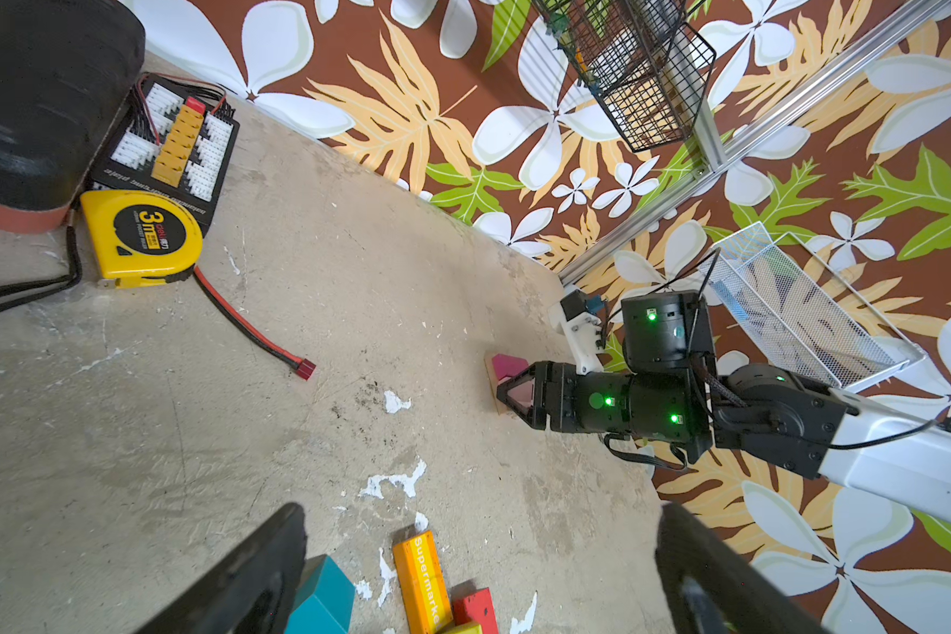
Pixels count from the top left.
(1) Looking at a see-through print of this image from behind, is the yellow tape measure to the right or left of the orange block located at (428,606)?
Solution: Right.
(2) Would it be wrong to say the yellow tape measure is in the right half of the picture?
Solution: Yes.
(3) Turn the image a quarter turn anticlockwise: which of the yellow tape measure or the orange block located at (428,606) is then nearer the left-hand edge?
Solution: The yellow tape measure.
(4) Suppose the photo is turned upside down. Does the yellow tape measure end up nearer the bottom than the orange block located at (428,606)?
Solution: Yes.
